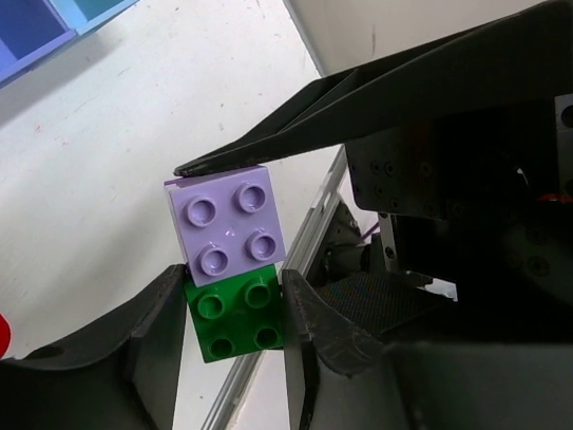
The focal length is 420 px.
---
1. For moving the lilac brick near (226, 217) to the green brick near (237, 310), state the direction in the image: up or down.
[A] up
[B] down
[B] down
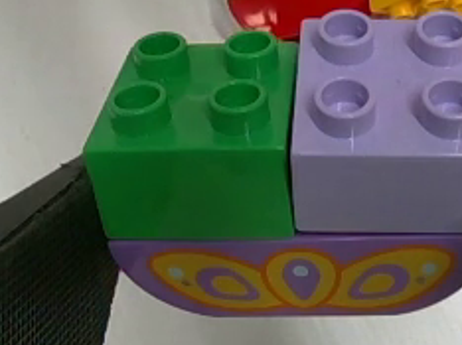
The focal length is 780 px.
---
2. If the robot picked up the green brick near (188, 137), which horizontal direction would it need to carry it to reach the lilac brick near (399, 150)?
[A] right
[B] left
[A] right
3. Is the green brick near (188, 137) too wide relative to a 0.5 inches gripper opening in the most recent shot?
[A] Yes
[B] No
[A] Yes
